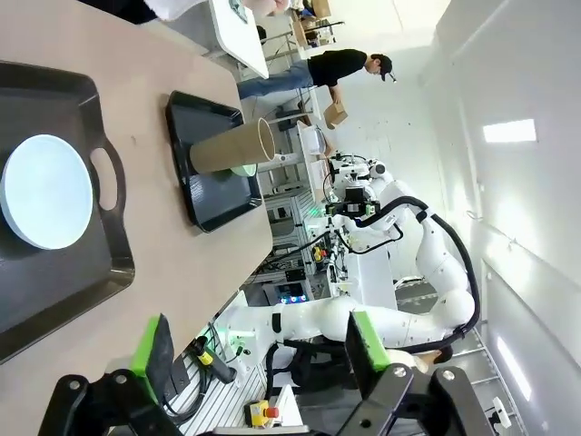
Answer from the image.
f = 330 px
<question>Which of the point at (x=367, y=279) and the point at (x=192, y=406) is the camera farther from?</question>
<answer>The point at (x=367, y=279)</answer>
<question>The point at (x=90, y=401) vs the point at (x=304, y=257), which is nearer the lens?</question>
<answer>The point at (x=90, y=401)</answer>
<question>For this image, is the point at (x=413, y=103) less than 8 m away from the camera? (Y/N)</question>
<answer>Y</answer>
